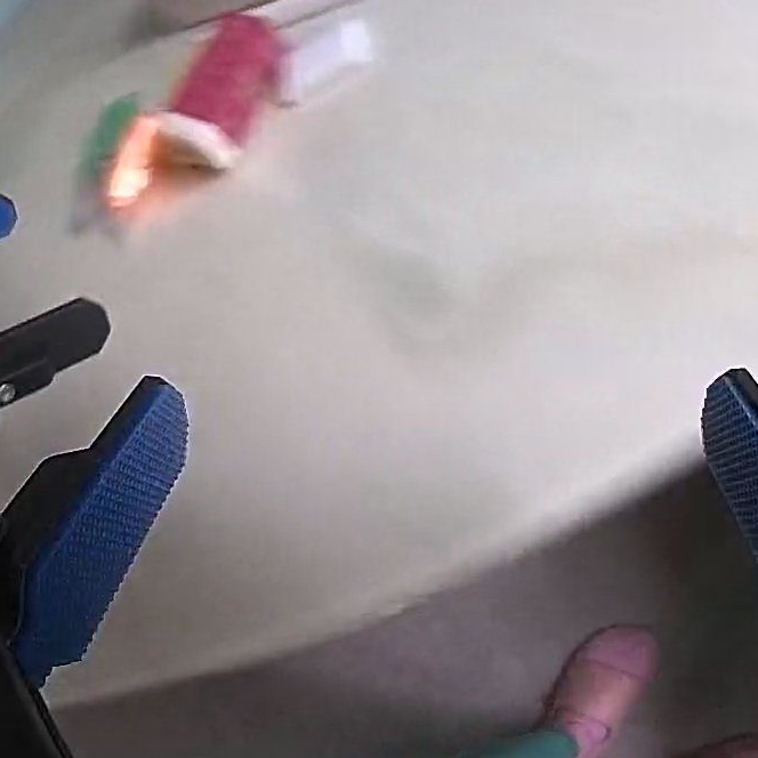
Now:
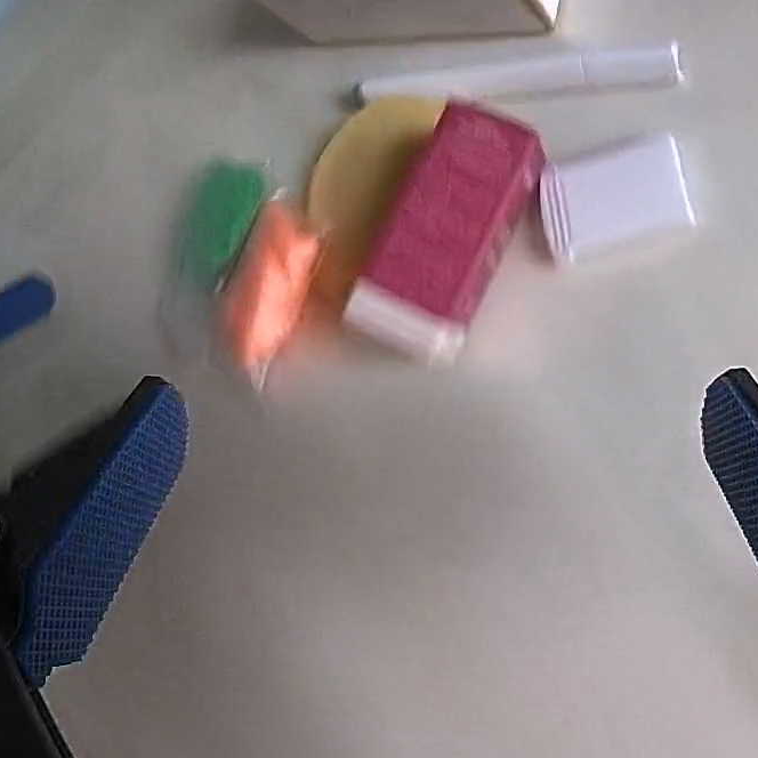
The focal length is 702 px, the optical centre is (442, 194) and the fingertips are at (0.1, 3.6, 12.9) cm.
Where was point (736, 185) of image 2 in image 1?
[398, 37]
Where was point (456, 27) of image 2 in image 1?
out of view
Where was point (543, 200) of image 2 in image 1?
[283, 69]
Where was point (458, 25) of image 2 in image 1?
out of view
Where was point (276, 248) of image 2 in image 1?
[136, 133]
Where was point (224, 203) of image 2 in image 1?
[111, 127]
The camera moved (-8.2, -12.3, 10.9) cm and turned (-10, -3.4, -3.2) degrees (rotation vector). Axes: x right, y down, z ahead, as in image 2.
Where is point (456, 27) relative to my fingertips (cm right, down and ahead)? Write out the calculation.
Match in image 1: out of view, so can't triangulate
Estimated depth: about 25.3 cm
Right of the camera = (x - centre x) * depth / focal length = (456 - 442) * 25.3 / 702 = 0.5 cm
Down from the camera = (y - centre y) * depth / focal length = (27 - 194) * 25.3 / 702 = -6.0 cm
From the fingertips = (right, down, depth) - fingertips = (0.5, -6.0, 25.3) - (0.1, 3.6, 12.9) = (0.4, -9.6, 12.4) cm
Would the fingertips close on that exact spot? no
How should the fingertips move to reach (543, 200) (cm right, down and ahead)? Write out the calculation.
Match in image 1: (283, 69)
Lens distortion: small
Corrected for the turn = (283, 69) rotated by (10, 3.4, 3.2) degrees = (331, -69)
Shift in y = -69 - 200 = -269 px
Pixels from centre = -69 - 194 = -263 px
Depth = (focal length * move down - pixels from centre * move ahead) / shift = (702 * (-12.3) - (-263) * 10.9) / (-269) = (-8634.6 - (-2866.7)) / (-269) = -5767.9 / (-269) = 21.4 cm
Right of the camera = (x - centre x) * depth / focal length = (543 - 442) * 21.4 / 702 = 3.1 cm
Down from the camera = (y - centre y) * depth / focal length = (200 - 194) * 21.4 / 702 = 0.2 cm
From the fingertips = (right, down, depth) - fingertips = (3.1, 0.2, 21.4) - (0.1, 3.6, 12.9) = (3.0, -3.4, 8.5) cm
Would the fingertips close on that exact spot? no
